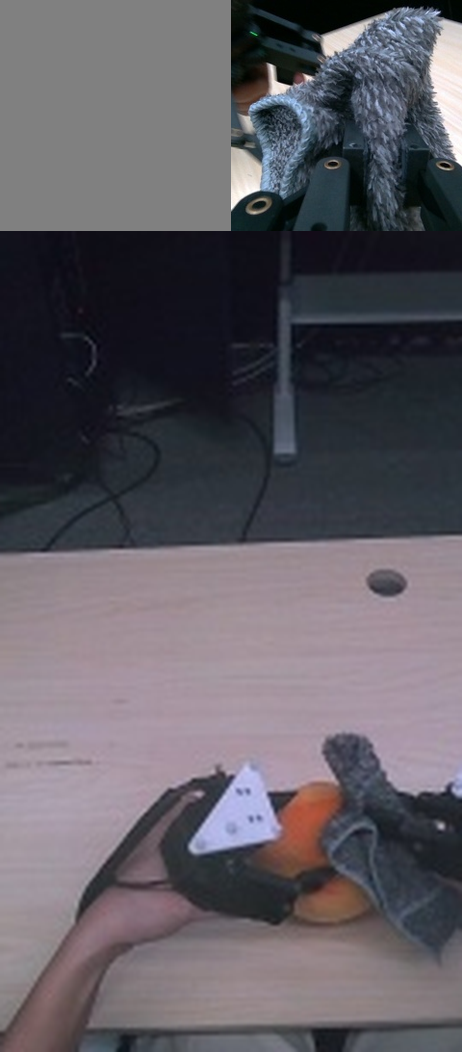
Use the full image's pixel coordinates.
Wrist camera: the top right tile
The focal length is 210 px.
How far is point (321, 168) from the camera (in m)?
0.066
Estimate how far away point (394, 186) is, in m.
0.074
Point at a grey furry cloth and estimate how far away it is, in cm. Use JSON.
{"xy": [378, 107], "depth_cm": 7.7}
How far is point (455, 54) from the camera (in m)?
0.428
